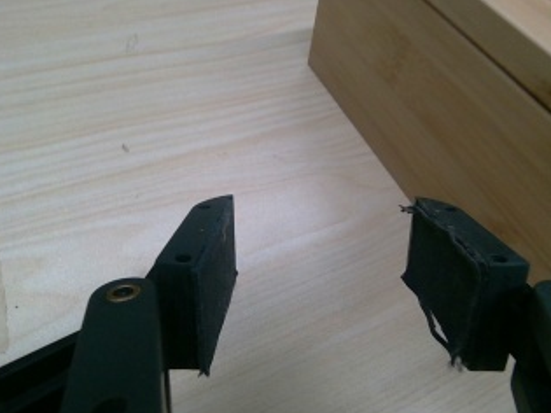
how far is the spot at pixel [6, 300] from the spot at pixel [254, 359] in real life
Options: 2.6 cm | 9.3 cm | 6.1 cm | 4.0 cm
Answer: 9.3 cm
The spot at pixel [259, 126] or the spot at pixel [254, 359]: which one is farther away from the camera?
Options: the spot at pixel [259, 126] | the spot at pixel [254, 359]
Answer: the spot at pixel [259, 126]
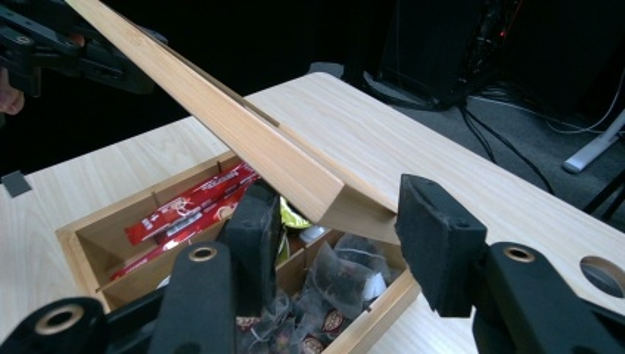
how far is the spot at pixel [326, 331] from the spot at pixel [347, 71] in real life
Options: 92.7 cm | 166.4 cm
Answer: 166.4 cm
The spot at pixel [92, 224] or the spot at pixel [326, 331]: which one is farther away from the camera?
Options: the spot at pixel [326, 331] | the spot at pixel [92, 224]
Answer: the spot at pixel [92, 224]
